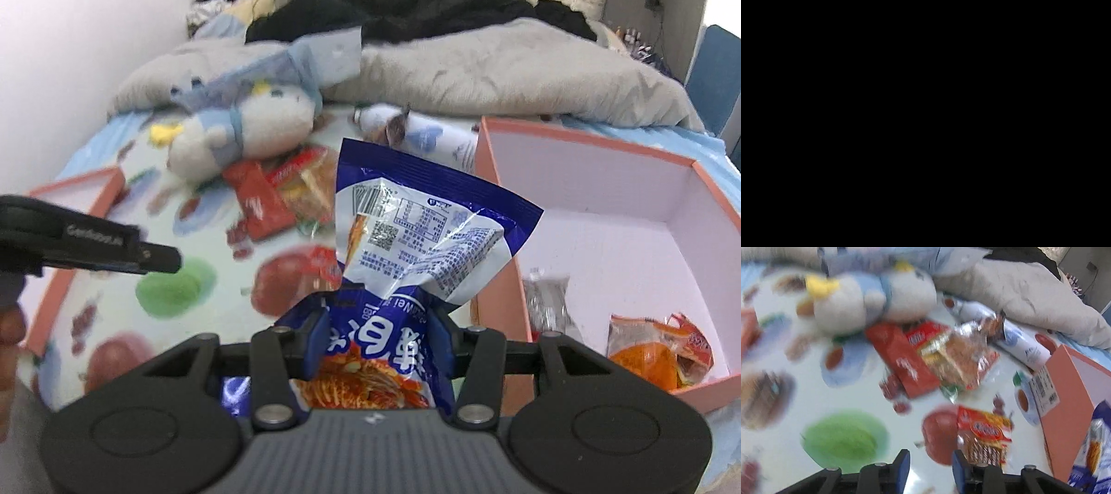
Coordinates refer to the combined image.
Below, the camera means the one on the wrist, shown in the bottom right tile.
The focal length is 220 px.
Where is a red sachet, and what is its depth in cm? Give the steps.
Location: (902, 363)
Opposite edges: (889, 368), (914, 350)
Apparent span = √((914 − 889)² + (368 − 350)²) = 31 px
Actual span ≈ 4.9 cm
Distance = focal length × actual span / apparent span = 220 × 4.9 / 31 = 34.8 cm
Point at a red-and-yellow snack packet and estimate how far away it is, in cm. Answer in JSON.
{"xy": [983, 436], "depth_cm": 31.4}
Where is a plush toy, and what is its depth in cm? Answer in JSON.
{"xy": [873, 299], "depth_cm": 28.4}
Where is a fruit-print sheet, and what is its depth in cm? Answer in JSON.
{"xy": [850, 402], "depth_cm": 27.7}
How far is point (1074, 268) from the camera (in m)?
1.46
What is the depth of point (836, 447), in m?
0.24
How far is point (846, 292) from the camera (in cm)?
26.7
